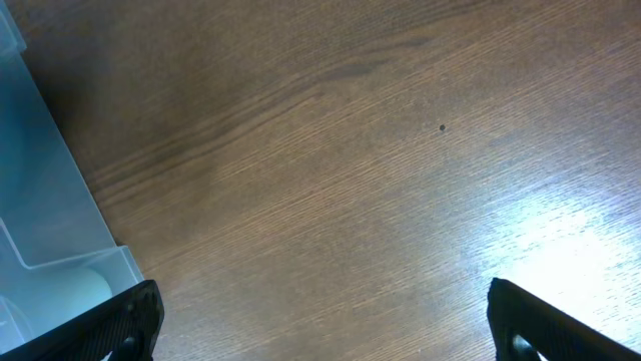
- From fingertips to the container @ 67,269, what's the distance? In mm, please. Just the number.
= 262
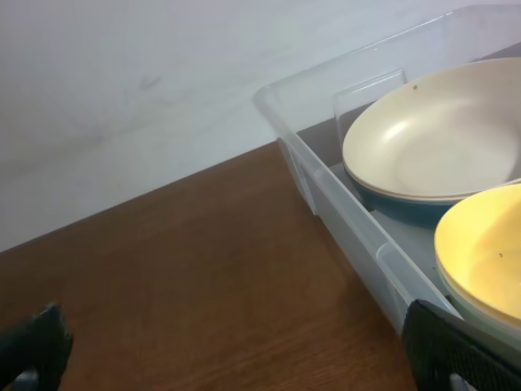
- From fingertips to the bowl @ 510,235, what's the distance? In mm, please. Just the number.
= 245
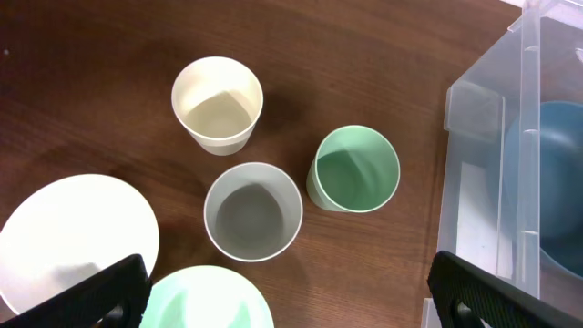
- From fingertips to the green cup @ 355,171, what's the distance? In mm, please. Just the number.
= 244
